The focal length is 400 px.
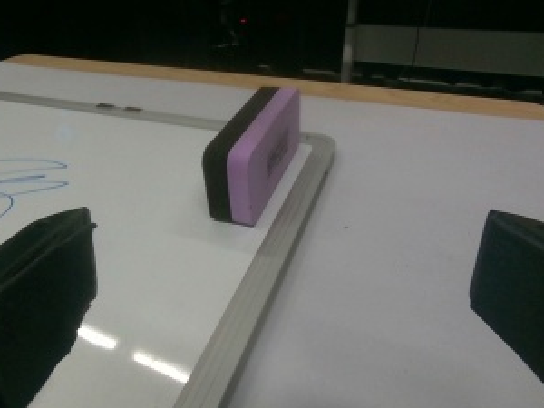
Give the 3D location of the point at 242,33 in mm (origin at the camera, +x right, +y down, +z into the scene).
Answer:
(-157, -879, 2019)

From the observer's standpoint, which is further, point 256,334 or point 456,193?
point 456,193

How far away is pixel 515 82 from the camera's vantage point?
1.570m

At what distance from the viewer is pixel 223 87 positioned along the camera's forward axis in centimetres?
44.9

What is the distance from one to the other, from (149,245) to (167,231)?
15 mm

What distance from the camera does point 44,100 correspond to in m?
0.404

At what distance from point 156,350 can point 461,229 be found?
0.628 feet

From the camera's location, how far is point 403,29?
1575 millimetres

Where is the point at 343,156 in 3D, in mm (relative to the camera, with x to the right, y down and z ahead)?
(57, -38, 321)

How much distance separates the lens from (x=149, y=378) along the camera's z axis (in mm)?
165

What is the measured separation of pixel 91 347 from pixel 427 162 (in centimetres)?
26.3

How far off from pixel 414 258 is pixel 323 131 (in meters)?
0.161

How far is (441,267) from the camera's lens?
0.226 metres

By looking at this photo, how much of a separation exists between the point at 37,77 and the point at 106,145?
271 mm

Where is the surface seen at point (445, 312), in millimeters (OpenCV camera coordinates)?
(85, 54, 202)

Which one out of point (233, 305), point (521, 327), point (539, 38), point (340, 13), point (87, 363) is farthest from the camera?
point (340, 13)

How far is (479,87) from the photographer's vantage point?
5.327ft

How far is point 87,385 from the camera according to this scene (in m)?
0.161

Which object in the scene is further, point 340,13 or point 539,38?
point 340,13

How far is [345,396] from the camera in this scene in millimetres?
167

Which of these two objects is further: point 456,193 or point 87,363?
point 456,193

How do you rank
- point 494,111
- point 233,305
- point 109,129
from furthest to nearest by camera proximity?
point 494,111 > point 109,129 > point 233,305
